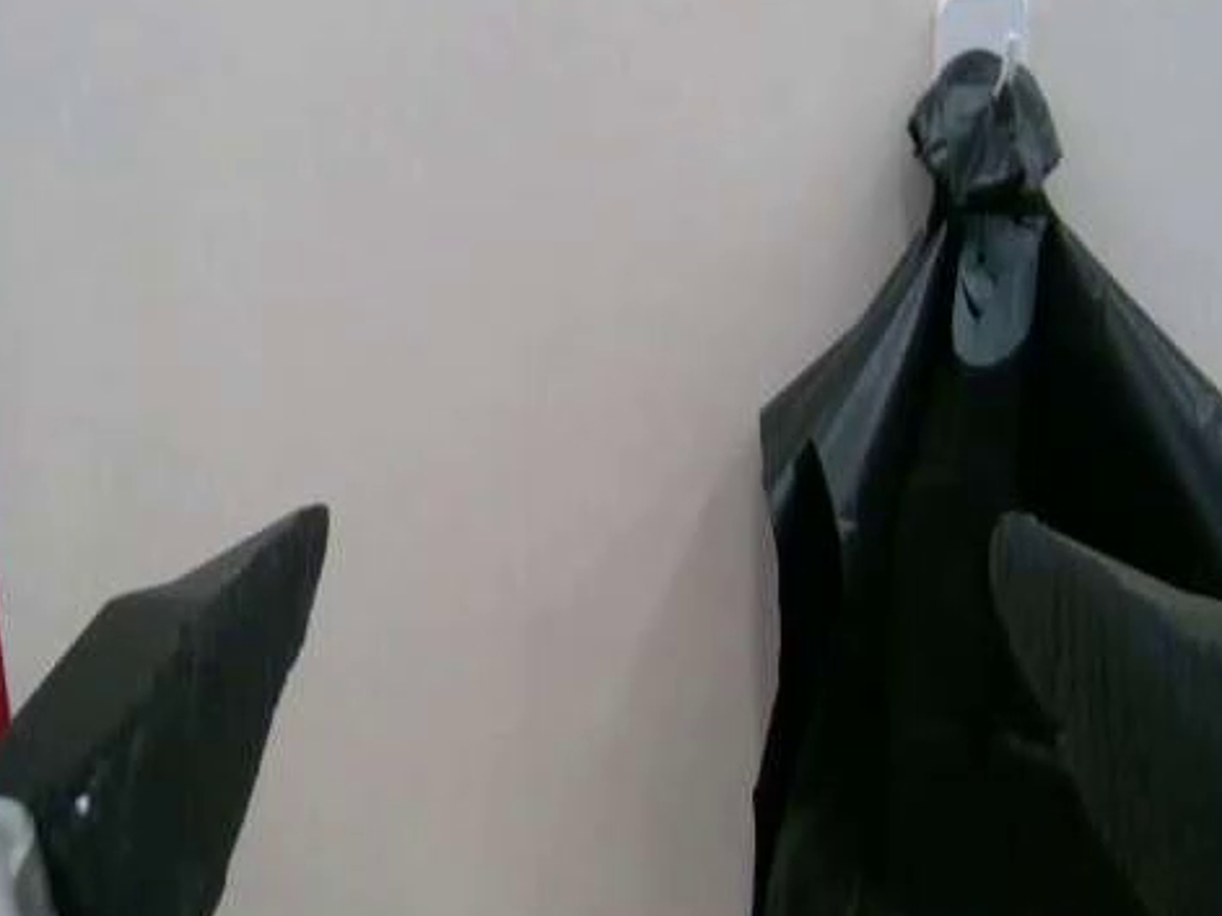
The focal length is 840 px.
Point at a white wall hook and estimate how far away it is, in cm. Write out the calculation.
Position in the image: (979, 24)
Edges: (932, 29), (1025, 22)
Size in the image = √((1025 - 932)² + (29 - 22)²) = 93 px
Physical size ≈ 5.1 cm
Depth = focal length · physical size / size in the image = 840 · 5.1 / 93 = 46.1 cm
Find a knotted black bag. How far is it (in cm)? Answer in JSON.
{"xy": [930, 639], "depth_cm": 49.1}
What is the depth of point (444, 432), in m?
0.50
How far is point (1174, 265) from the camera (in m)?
0.48
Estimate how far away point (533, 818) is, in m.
0.54
